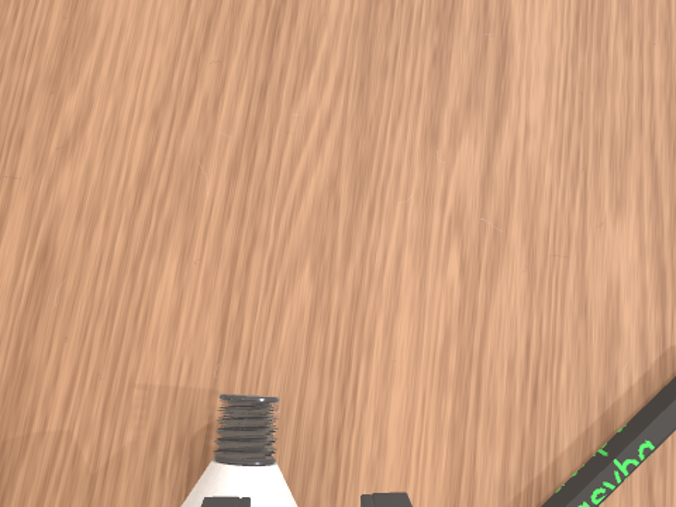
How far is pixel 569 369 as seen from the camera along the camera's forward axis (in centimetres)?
19.4

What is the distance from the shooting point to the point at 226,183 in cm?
19.6

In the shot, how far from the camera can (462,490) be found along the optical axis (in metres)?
0.184

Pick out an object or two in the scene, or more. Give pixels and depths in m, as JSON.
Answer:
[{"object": "pencil", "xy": [645, 431], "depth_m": 0.182}]

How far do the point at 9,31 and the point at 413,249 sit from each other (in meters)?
0.150

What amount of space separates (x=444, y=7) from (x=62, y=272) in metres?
0.153

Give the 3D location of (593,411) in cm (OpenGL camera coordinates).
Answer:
(7.7, -4.8, -19.2)

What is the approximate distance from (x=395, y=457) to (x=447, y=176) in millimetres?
89

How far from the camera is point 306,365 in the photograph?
0.187 m

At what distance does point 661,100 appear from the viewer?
0.215 meters

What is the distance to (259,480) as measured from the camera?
15.3cm

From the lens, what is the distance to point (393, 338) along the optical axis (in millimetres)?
191

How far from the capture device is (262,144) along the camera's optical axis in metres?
0.200

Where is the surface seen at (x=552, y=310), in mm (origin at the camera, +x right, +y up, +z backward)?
(67, -18, -197)

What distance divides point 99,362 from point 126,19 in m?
0.113
